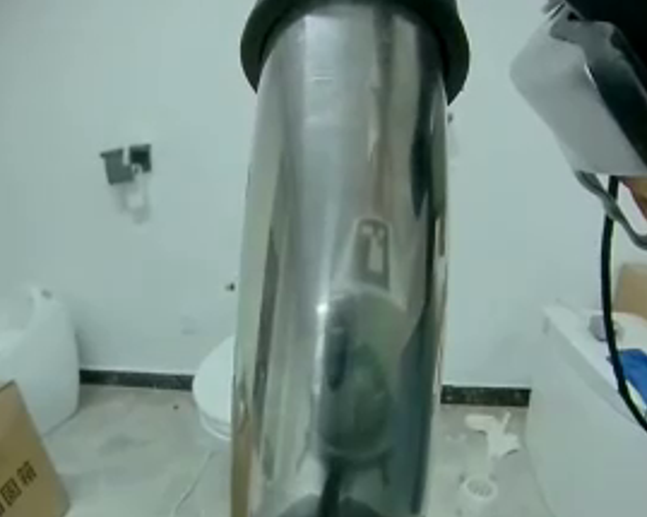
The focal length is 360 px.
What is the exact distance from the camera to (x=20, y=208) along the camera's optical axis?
4.841 ft

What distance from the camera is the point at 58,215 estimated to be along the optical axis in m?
1.472

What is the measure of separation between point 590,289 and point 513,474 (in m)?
0.839

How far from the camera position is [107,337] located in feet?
5.128

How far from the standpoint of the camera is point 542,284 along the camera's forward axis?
1.363 metres

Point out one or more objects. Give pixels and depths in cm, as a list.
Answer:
- chrome wand [345, 239]: 7.4 cm

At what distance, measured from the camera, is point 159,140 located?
54.91 inches

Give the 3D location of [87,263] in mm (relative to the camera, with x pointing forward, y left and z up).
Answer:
(1502, 1066, 28)

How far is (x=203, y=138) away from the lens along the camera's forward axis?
1382 mm

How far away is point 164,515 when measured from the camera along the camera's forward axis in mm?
813

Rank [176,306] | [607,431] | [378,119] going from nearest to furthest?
[378,119] → [607,431] → [176,306]

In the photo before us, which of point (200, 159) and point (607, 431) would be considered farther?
point (200, 159)

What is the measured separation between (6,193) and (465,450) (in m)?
2.324

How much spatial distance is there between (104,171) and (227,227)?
59.3 centimetres

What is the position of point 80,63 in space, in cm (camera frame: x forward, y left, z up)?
(135.9, 98.3, 88.6)

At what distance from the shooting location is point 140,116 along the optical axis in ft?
4.533

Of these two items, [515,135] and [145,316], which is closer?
[515,135]

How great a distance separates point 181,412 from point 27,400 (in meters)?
0.646
